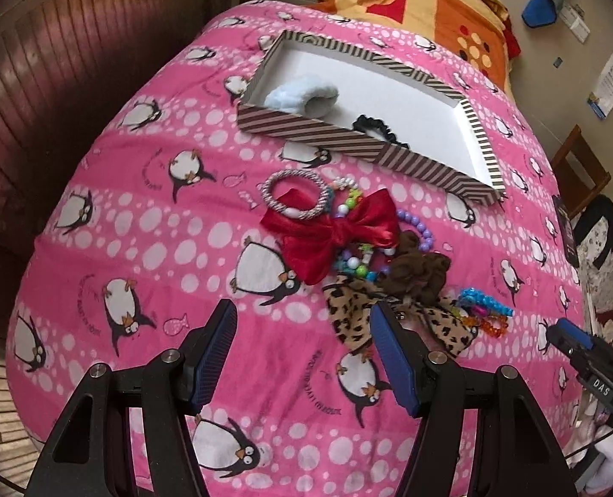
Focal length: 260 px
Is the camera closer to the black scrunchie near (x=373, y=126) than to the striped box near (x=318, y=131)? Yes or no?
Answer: No
